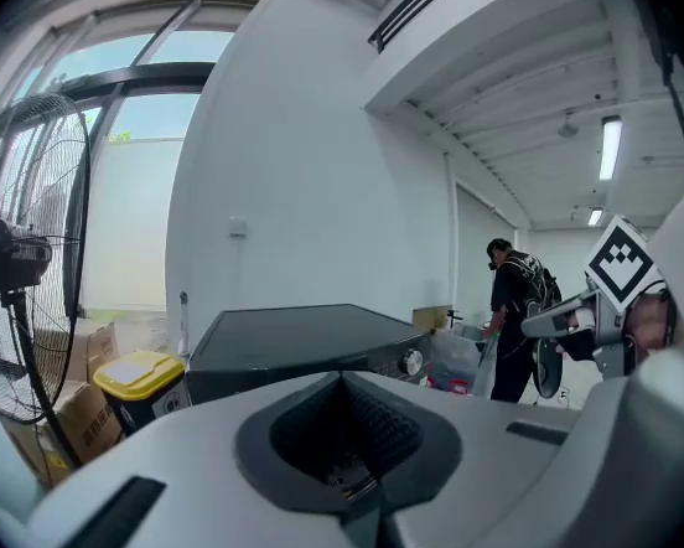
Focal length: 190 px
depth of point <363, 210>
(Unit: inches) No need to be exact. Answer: Measured from the camera, point <363, 210> is 50 in away.
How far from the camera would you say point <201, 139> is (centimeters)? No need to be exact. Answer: The distance from the camera to point <201, 139> is 77 cm.
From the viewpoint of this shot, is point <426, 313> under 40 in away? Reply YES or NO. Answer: NO
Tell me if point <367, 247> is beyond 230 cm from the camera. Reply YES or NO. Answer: NO
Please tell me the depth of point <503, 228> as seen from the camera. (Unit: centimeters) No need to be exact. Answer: Relative to the camera, point <503, 228> sits at a depth of 311 cm.
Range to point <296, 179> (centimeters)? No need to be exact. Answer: In camera coordinates, point <296, 179> has a depth of 104 cm.
